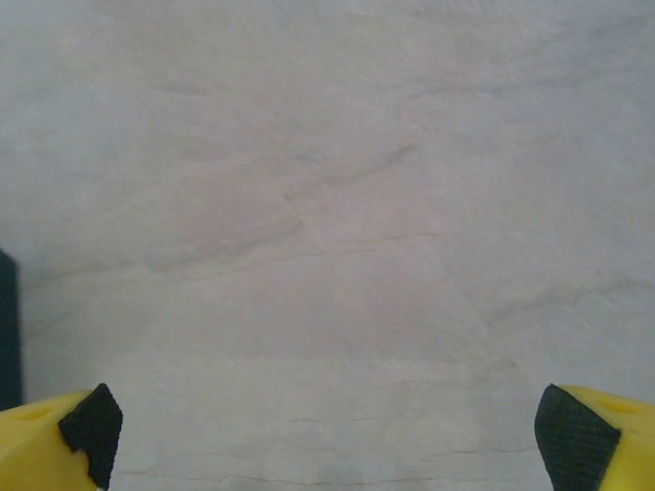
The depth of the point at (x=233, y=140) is 0.295 metres.
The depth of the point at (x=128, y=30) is 0.360 metres.
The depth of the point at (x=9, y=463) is 0.063 metres.
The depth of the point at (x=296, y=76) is 0.328 metres.
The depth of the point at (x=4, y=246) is 0.252 metres.
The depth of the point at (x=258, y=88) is 0.321 metres.
